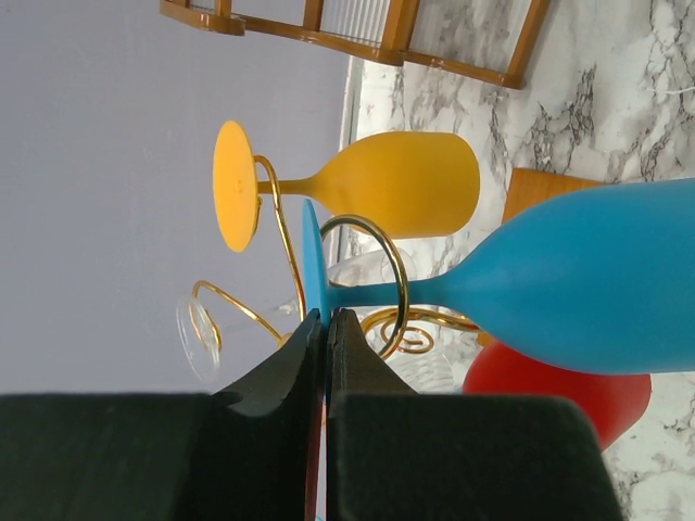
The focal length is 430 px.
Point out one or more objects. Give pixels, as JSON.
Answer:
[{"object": "blue wine glass", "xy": [586, 287]}, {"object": "red glass", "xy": [595, 399]}, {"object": "yellow glass", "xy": [402, 179]}, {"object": "clear glass", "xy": [201, 327]}]

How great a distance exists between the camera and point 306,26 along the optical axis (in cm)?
43.9

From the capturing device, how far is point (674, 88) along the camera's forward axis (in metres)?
0.343

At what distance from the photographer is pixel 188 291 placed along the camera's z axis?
62.1 centimetres

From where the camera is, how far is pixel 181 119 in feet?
1.748

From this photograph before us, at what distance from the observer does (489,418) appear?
0.106ft

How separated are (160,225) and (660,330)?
0.557 m

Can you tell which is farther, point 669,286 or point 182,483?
point 669,286

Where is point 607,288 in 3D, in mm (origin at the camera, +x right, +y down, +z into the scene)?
(88, 8, 144)

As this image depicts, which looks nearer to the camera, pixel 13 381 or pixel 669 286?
pixel 669 286

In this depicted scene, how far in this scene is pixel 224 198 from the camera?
10.52 inches

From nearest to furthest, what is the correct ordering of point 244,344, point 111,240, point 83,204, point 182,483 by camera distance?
point 182,483, point 83,204, point 111,240, point 244,344

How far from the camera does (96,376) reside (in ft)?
1.889

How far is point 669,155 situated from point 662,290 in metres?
0.285

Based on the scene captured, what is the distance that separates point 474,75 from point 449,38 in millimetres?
94

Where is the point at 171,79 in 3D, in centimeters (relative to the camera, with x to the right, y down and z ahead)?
(-21.7, -22.5, 50.9)

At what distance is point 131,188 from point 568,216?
51.5cm

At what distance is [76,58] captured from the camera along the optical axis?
445 millimetres
